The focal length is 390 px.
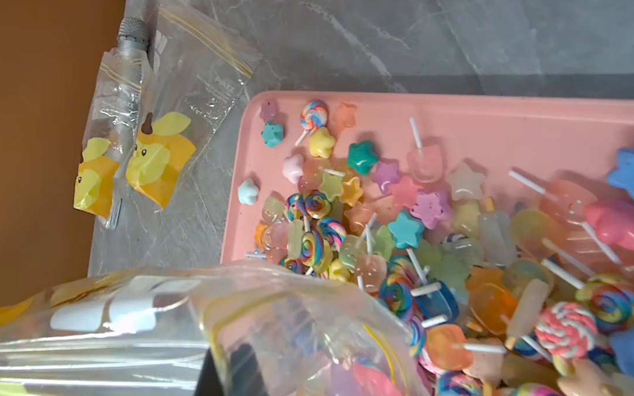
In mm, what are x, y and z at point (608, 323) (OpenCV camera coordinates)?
(125, 50, 216)

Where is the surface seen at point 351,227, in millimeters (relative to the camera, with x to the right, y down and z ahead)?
(22, 19, 304)

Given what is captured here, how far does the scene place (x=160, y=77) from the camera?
0.415 meters

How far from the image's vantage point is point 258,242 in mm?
374

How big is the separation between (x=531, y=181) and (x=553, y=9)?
0.297 feet

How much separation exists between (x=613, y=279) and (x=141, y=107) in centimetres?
41.8

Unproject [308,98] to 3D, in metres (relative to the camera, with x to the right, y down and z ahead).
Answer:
(-0.009, -0.081, 0.338)

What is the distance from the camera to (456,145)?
26.7cm

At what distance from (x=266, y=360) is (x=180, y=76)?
1.226 feet

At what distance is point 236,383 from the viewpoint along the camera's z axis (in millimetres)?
82

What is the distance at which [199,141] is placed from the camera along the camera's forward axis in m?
0.430

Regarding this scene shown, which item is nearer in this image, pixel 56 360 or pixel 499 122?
pixel 56 360

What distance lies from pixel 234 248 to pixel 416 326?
209mm

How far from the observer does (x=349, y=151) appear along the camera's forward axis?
0.305 metres

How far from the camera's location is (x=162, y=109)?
1.347 feet

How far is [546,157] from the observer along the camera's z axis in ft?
0.789

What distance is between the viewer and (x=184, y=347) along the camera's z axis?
0.381 feet

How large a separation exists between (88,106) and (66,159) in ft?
0.328

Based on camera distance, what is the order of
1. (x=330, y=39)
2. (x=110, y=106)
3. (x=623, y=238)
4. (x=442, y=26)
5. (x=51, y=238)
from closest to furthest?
1. (x=623, y=238)
2. (x=442, y=26)
3. (x=330, y=39)
4. (x=110, y=106)
5. (x=51, y=238)

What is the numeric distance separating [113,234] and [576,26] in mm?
619

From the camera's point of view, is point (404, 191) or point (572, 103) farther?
point (404, 191)

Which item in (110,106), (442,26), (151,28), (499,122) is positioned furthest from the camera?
(151,28)

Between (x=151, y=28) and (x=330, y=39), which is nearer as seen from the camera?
(x=330, y=39)
